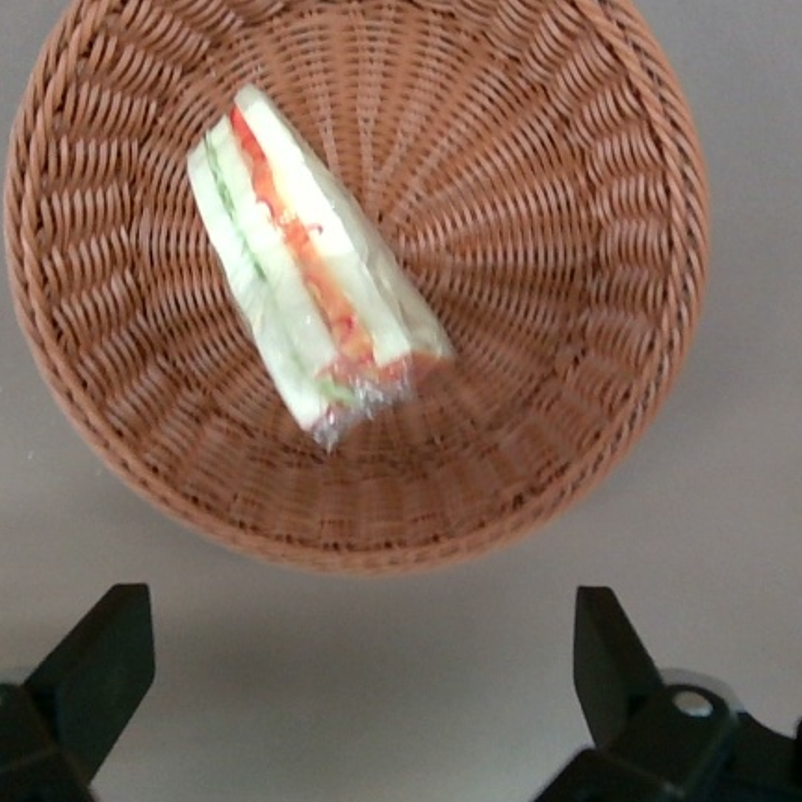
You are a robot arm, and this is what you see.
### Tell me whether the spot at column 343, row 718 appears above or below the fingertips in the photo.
Below.

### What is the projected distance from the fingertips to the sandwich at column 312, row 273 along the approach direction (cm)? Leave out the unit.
10.1

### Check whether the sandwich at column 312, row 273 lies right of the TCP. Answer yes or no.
No.

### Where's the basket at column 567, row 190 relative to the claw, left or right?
right

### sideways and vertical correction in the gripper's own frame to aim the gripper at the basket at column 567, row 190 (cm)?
7.9 to the right, 10.4 up

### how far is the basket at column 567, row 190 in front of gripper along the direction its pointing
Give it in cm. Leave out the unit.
18.6

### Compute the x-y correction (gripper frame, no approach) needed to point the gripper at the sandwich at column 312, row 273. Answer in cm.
2.6 to the left, 6.9 up

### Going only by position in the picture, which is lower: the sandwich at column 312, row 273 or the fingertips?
The fingertips.

